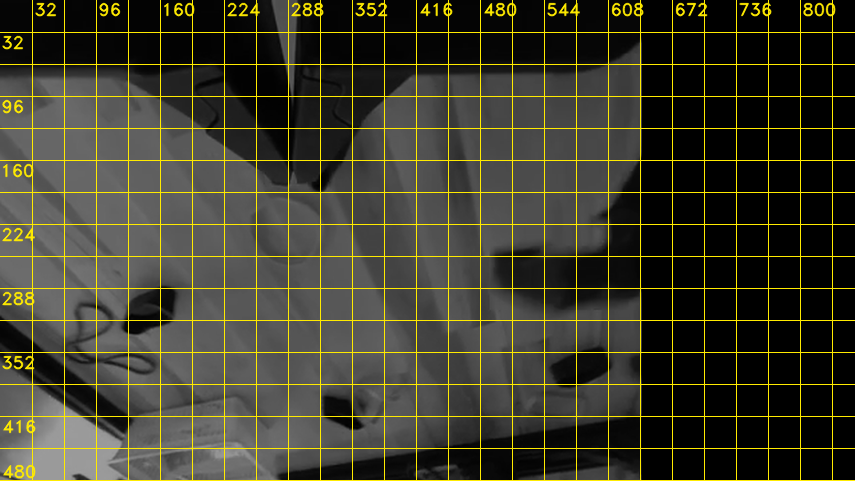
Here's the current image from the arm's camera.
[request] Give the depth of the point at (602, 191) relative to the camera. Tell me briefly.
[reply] 11.3 inches from the camera.
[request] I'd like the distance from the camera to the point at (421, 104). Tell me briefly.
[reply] The camera is 10.0 inches from the point at (421, 104).
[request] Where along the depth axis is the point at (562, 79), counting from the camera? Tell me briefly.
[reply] It's roughly 9.5 inches from the lens.
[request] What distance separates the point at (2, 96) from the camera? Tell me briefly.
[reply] Approximately 10.1 inches.
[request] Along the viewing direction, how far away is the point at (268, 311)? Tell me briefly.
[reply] 14.7 inches from the camera.
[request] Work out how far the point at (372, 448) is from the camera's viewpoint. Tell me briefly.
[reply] That's 20.9 inches.
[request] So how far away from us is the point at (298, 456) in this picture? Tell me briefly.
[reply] The point at (298, 456) sits about 21.5 inches away.
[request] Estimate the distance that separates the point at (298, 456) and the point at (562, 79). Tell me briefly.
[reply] That's roughly 19.8 inches.
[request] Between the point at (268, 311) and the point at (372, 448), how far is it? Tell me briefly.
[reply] Around 10.8 inches, point to point.
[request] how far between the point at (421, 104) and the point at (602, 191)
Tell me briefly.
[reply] I'd say 5.7 inches.
